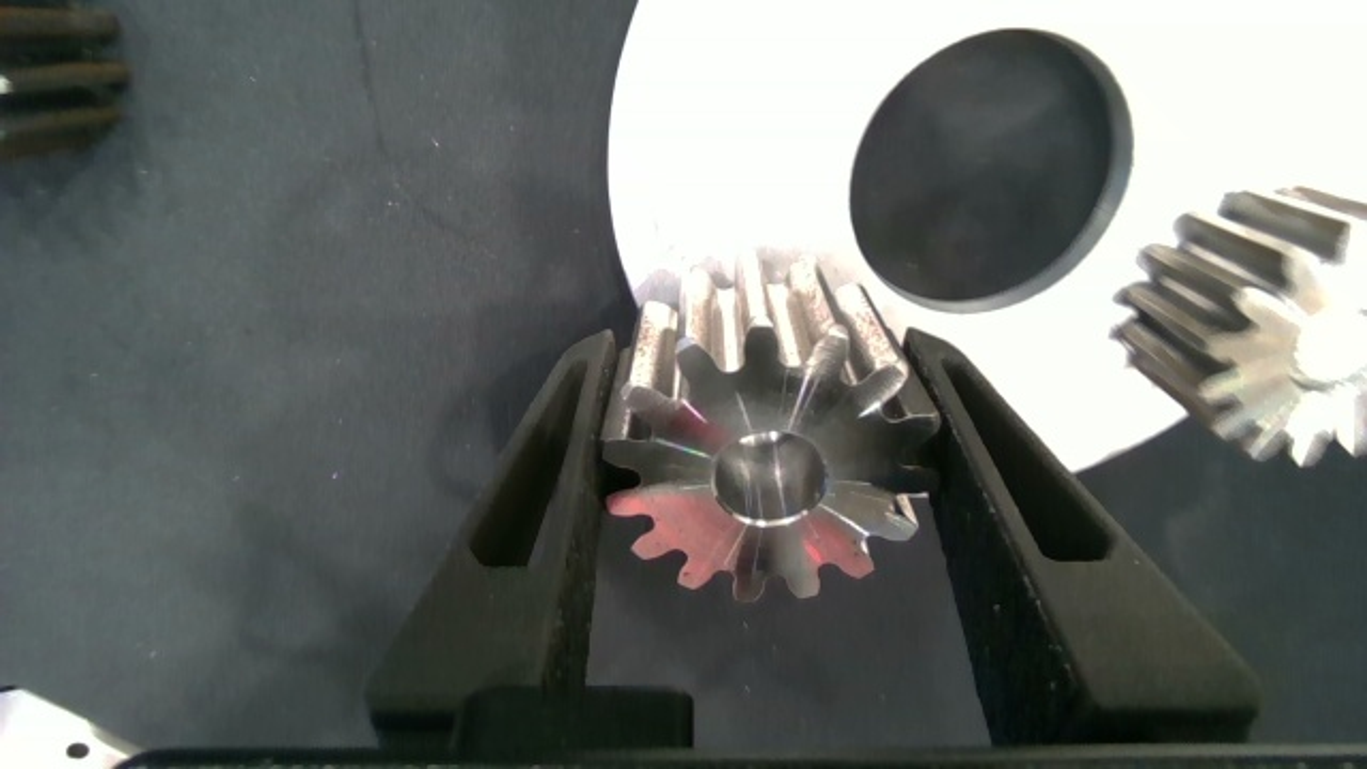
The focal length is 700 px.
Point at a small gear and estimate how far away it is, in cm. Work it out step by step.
Location: (776, 417)
Edge pixels: (608, 417), (923, 442)
Size in pixels = √((923 - 608)² + (442 - 417)²) = 316 px
Physical size ≈ 4.5 cm
Distance = focal length × physical size / size in pixels = 700 × 4.5 / 316 = 10.0 cm
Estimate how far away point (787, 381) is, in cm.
9.3
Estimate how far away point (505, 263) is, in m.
0.14
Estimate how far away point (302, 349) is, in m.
0.15
